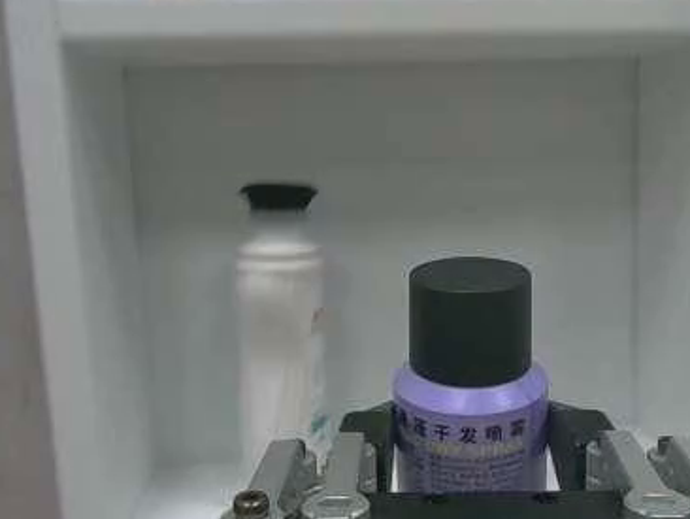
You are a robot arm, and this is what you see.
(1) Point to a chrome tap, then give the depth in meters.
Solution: can't see any chrome tap
